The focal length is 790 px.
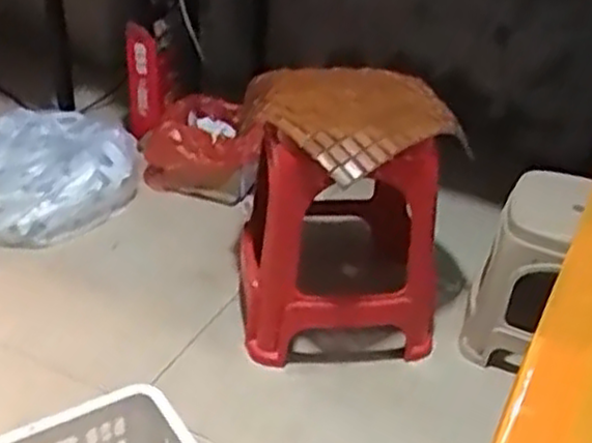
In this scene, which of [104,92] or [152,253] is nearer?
[152,253]

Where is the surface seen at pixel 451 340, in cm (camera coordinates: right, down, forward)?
(28.8, 21.9, 146.0)

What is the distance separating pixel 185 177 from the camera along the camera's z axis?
178.2cm

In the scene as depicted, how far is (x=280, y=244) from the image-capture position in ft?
4.30

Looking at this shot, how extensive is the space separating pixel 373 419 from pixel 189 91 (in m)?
0.95

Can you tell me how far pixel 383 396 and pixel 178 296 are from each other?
44.3cm

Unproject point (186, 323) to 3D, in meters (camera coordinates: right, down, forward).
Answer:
(-0.201, 0.187, 1.455)

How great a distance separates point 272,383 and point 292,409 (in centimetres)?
6.0

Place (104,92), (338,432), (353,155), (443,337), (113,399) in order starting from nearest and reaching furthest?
(113,399) → (353,155) → (338,432) → (443,337) → (104,92)

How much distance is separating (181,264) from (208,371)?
0.24 meters

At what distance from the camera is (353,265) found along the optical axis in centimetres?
164.2

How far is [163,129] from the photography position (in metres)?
1.77

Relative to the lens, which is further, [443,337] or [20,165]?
[20,165]

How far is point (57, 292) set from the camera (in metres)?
1.58

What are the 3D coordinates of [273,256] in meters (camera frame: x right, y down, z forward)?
(-0.039, 0.059, 1.342)

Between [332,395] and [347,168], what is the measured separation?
1.318 ft

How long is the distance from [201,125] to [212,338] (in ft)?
1.85

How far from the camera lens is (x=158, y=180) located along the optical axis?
6.002 feet

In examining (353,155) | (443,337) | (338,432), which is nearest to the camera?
(353,155)

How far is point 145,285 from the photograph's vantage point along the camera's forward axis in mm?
1517

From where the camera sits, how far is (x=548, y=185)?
1.39 m

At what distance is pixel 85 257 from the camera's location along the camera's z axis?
5.219ft

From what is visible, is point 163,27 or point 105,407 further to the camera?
point 163,27
